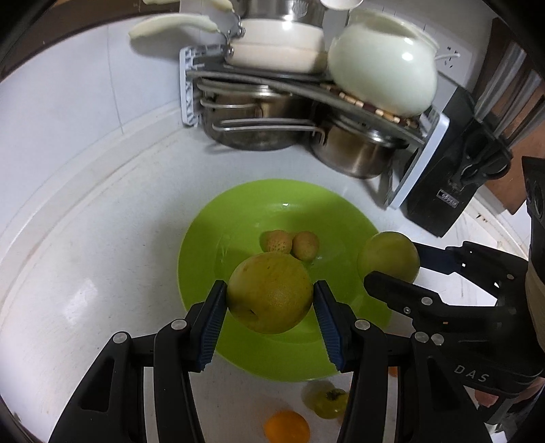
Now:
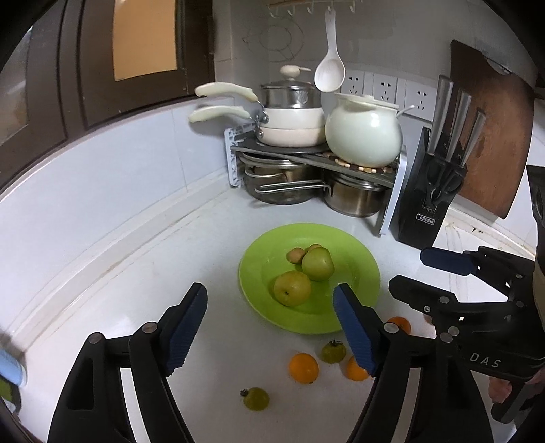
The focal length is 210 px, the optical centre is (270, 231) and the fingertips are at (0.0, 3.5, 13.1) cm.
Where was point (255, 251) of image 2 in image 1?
[209, 221]
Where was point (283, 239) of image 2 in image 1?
[250, 202]
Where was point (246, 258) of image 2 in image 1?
[193, 231]
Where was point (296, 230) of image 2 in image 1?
[270, 190]
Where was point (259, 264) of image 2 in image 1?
[214, 244]
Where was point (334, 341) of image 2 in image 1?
[333, 391]
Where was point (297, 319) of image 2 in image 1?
[273, 353]
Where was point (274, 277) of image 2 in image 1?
[232, 262]
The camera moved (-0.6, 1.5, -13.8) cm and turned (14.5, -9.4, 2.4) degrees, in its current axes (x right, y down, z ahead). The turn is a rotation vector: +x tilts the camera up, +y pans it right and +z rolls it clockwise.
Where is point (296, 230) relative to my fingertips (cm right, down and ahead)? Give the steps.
In image 1: (270, 190)
Lens distortion: too large to triangulate
Estimated depth ≈ 38.7 cm
Right of the camera ≈ 4.8 cm
Down from the camera ≈ 0.0 cm
From the fingertips = (right, down, depth) − fingertips = (4.8, 0.0, 38.7) − (0.0, 3.5, 13.1) = (4.8, -3.5, 25.6) cm
Between the fingers? no
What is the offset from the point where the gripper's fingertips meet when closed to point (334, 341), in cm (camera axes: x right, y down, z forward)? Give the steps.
In image 1: (333, 391)
Lens distortion: too large to triangulate
Estimated depth ≈ 21.4 cm
Right of the camera ≈ 7.6 cm
Down from the camera ≈ 13.0 cm
From the fingertips = (right, down, depth) − fingertips = (7.6, 13.0, 21.4) − (0.0, 3.5, 13.1) = (7.6, 9.5, 8.3) cm
Between the fingers? no
